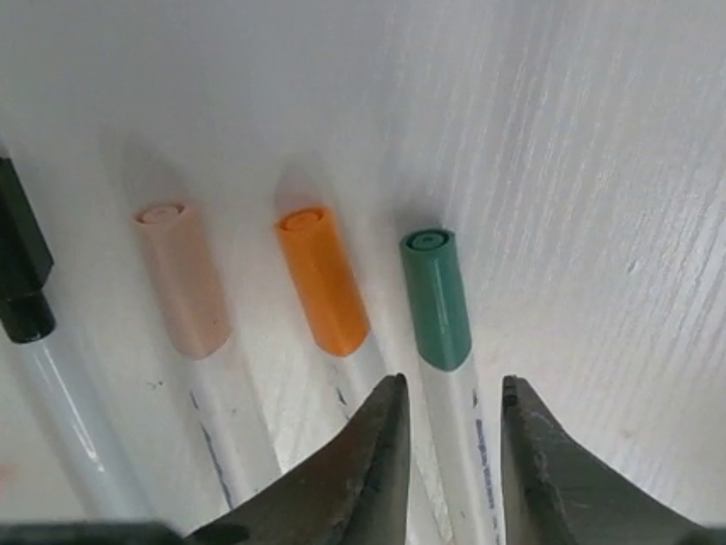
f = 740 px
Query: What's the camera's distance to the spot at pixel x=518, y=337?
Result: 17.5 cm.
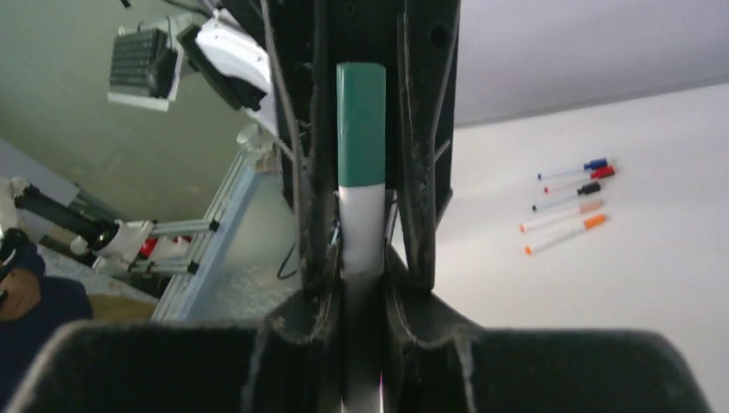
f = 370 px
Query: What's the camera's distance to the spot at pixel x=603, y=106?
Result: 67.3 cm.
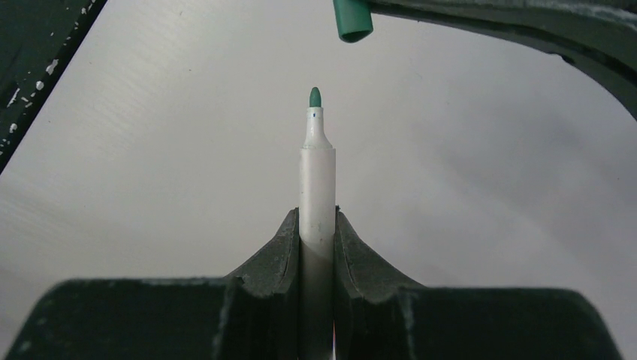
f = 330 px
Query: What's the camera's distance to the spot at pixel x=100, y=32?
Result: 20.7 cm.
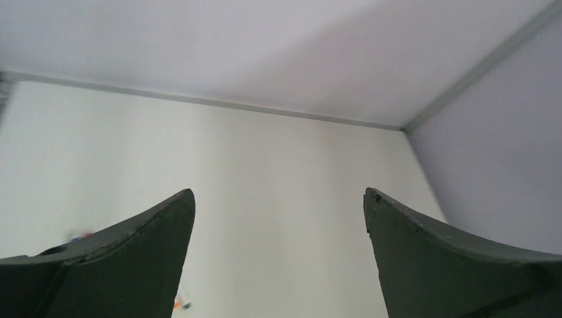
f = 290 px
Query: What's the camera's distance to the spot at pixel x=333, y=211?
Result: 72.3 cm.
